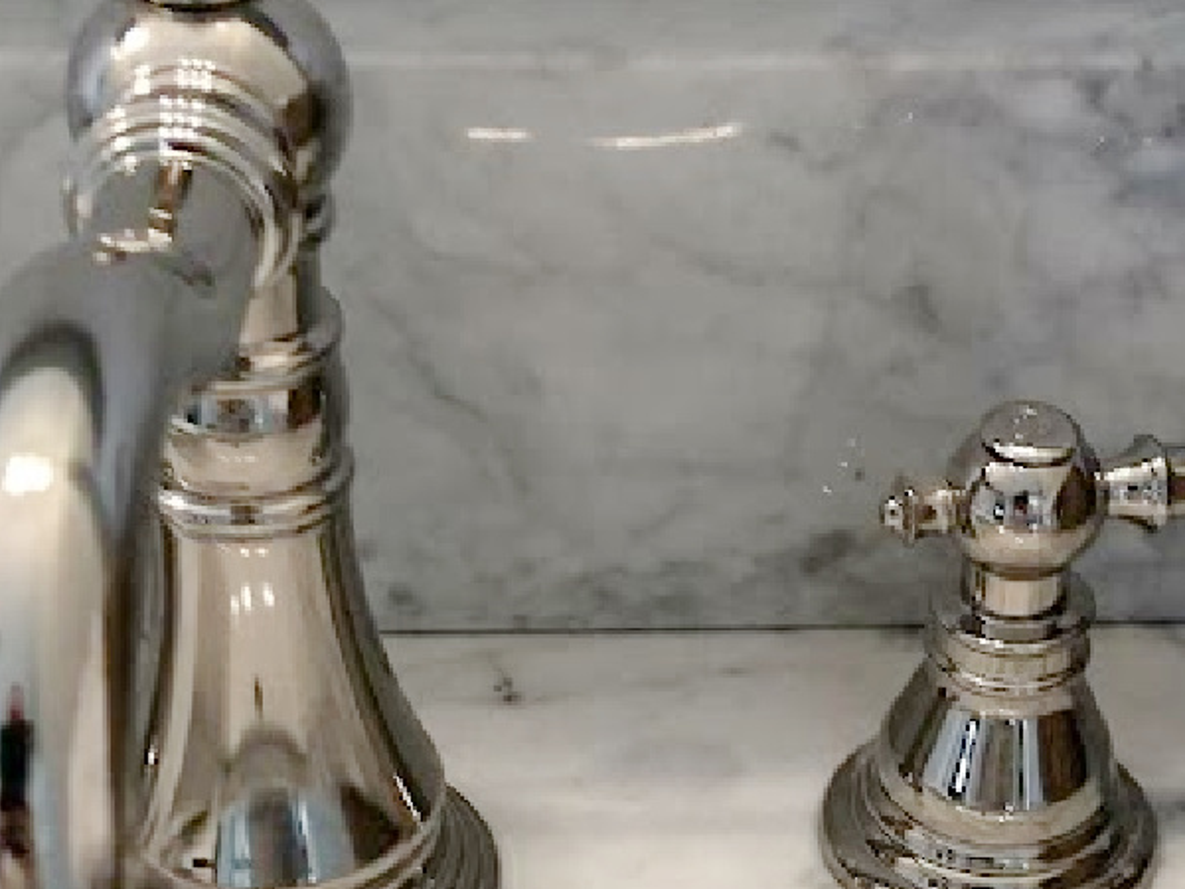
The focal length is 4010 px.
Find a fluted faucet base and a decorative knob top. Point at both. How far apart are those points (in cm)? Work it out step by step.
Fluted faucet base: at (992, 793), depth ≈ 65.9 cm
Decorative knob top: at (1010, 494), depth ≈ 62.7 cm
Gap across the image ≈ 4.8 cm
Depth gap = 65.9 - 62.7 = 3.2 cm
Distance = √(gap across the image² + depth gap²) = √(4.8² + 3.2²) = 5.8 cm
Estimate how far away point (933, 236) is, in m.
0.685
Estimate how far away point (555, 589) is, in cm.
72.4
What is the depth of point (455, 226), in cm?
67.9
